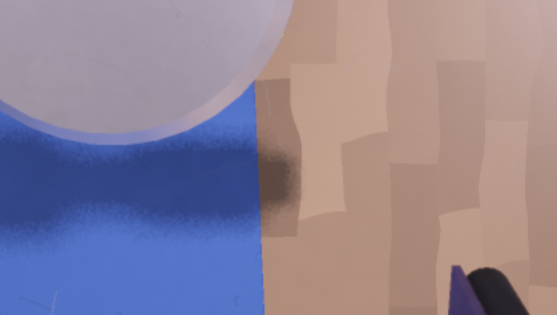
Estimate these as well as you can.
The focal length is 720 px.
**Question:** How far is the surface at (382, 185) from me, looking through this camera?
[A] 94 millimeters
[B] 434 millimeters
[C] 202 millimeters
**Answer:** C

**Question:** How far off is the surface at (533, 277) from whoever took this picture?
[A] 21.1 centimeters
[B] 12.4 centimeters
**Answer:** A

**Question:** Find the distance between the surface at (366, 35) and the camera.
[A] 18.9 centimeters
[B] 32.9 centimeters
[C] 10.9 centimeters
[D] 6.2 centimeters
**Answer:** A

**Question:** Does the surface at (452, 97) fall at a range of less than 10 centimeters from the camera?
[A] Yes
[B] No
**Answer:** B

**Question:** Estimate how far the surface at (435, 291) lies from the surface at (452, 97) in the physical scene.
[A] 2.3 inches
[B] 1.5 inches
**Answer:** A

